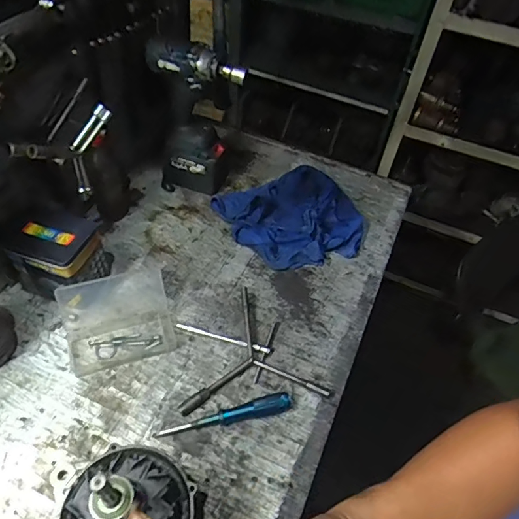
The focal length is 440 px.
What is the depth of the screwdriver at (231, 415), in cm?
62.1
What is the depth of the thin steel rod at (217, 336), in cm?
70.6
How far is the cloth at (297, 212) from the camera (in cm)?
86.3
